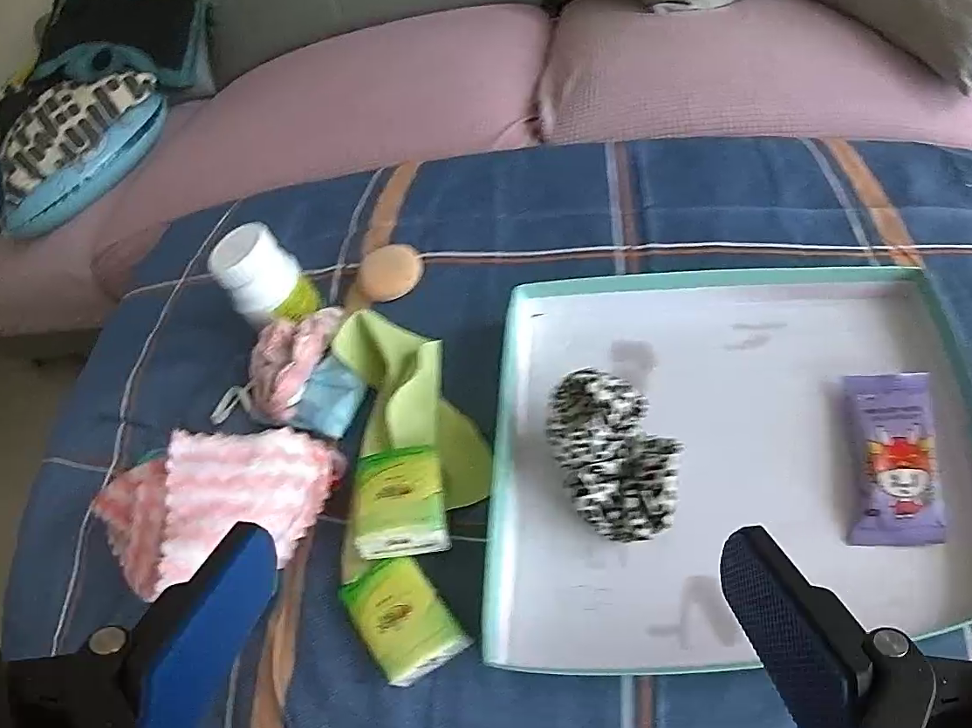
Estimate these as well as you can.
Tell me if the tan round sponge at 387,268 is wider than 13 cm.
no
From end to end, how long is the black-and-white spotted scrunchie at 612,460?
Looks like 9.4 cm.
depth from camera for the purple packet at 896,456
Maybe 23.2 cm.
